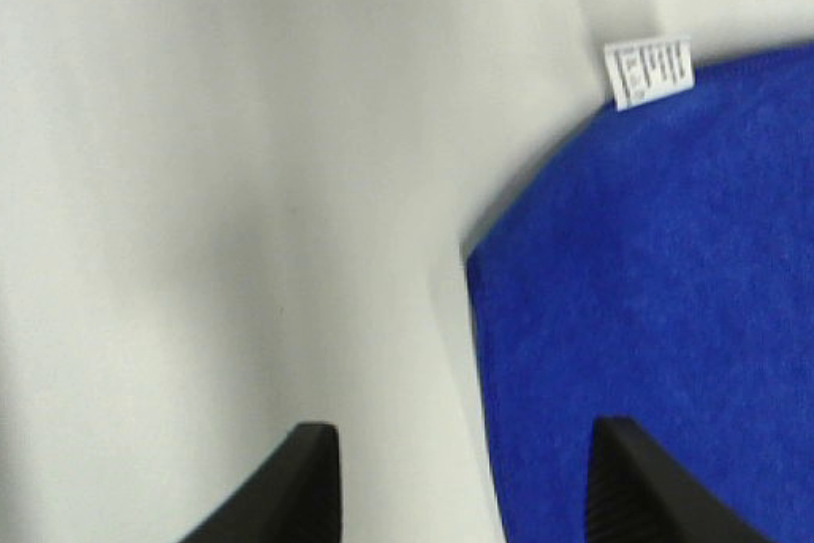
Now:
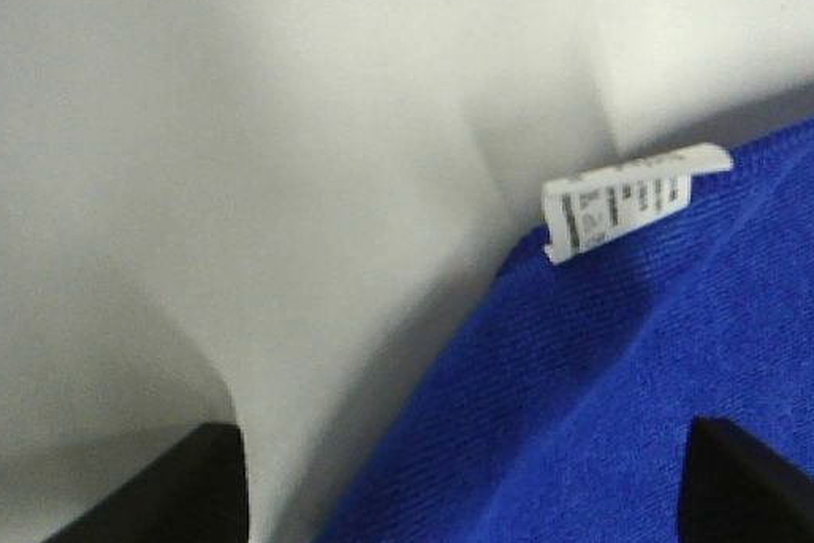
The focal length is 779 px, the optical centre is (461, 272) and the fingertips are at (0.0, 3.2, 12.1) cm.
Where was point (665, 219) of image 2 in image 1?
[681, 92]
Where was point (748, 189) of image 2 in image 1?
[736, 86]
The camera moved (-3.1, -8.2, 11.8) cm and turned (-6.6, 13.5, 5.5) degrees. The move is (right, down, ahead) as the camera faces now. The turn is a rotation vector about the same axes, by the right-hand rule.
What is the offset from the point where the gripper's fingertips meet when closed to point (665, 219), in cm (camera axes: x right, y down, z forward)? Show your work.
Same point in image 1: (681, 92)
Lens distortion: small
Without the rotation = (681, 92) rotated by (6.6, -13.5, -5.5) degrees = (474, -9)
Parallax in y = -9 - 219 = -228 px
Pixels from centre = -9 - 272 = -281 px
Depth = (focal length * move down - pixels from centre * move ahead) / parallax = (779 * (-8.2) - (-281) * 11.8) / (-228) = (-6387.8 - (-3315.8)) / (-228) = -3072 / (-228) = 13.5 cm
Right of the camera = (x - centre x) * depth / focal length = (665 - 461) * 13.5 / 779 = 3.5 cm
Down from the camera = (y - centre y) * depth / focal length = (219 - 272) * 13.5 / 779 = -0.9 cm
Offset = (right, down, depth) - fingertips = (3.5, -0.9, 13.5) - (0.0, 3.2, 12.1) = (3.5, -4.1, 1.4) cm
If I closed now, would that point be between the fingertips? no
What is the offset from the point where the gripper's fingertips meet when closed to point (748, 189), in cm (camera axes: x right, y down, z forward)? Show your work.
Same point in image 1: (736, 86)
Lens distortion: small
Without the rotation = (736, 86) rotated by (6.6, -13.5, -5.5) degrees = (526, -17)
Parallax in x = 526 - 748 = -222 px
Pixels from centre = 526 - 461 = 65 px
Depth = (focal length * move right - pixels from centre * move ahead) / parallax = (779 * (-3.1) - 65 * 11.8) / (-222) = (-2414.9 - 767) / (-222) = -3181.9 / (-222) = 14.3 cm
Right of the camera = (x - centre x) * depth / focal length = (748 - 461) * 14.3 / 779 = 5.3 cm
Down from the camera = (y - centre y) * depth / focal length = (189 - 272) * 14.3 / 779 = -1.5 cm
Offset = (right, down, depth) - fingertips = (5.3, -1.5, 14.3) - (0.0, 3.2, 12.1) = (5.3, -4.7, 2.2) cm
If I closed now, would that point be between the fingertips? no
